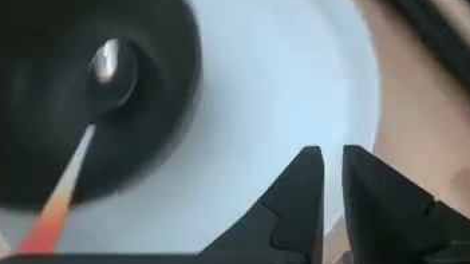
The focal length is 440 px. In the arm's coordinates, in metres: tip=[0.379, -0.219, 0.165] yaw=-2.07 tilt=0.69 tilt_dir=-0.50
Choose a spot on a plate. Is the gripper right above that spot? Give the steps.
Plate: at (291, 97)
Where the gripper would land: (307, 206)
Offset right in the image ≈ -0.011 m
Offset up in the image ≈ 0.072 m
Image right, in the arm's axes = (cos(yaw), sin(yaw)) = (cos(-2.07), sin(-2.07)) = (-0.479, -0.878)
Image up, in the arm's axes = (-sin(yaw), cos(yaw)) = (0.878, -0.479)
Move = offset right · image right + offset up · image up = -0.011 · (-0.479, -0.878) + 0.072 · (0.878, -0.479) = (0.068, -0.025) m
Target = tip + move = (0.379, -0.219) + (0.068, -0.025) = (0.447, -0.244) m
Length of the move = √(0.068² + (-0.025)²) = 0.072 m
Lined up (within 0.02 m)? 0.072 ≥ 0.02, so no
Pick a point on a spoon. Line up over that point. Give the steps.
Spoon: at (115, 59)
Where the gripper would land: (307, 206)
Offset right in the image ≈ -0.123 m
Offset up in the image ≈ 0.089 m
Image right, in the arm's axes = (cos(yaw), sin(yaw)) = (cos(-2.07), sin(-2.07)) = (-0.479, -0.878)
Image up, in the arm's axes = (-sin(yaw), cos(yaw)) = (0.878, -0.479)
Move = offset right · image right + offset up · image up = -0.123 · (-0.479, -0.878) + 0.089 · (0.878, -0.479) = (0.137, 0.065) m
Target = tip + move = (0.379, -0.219) + (0.137, 0.065) = (0.516, -0.154) m
Length of the move = √(0.137² + 0.065²) = 0.152 m
Lined up already (within 0.02 m)? 0.152 ≥ 0.02, so no
